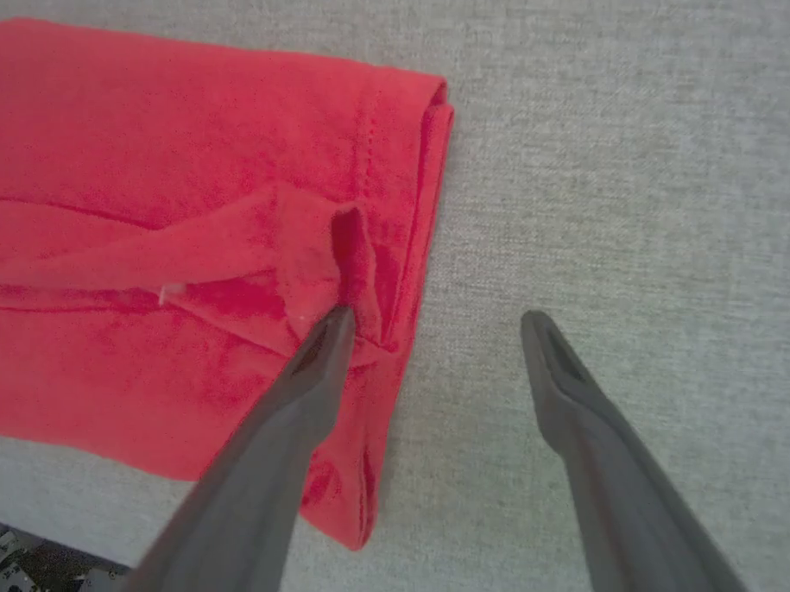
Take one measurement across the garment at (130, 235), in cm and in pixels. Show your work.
Real span ~ 13.0 cm
Opposite edges: (92, 452), (165, 40)
Apparent span = sqrt((165 - 92)**2 + (452 - 40)**2) = 418 px
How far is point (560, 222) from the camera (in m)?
0.108
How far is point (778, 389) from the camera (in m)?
0.102
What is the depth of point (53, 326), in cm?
13.1
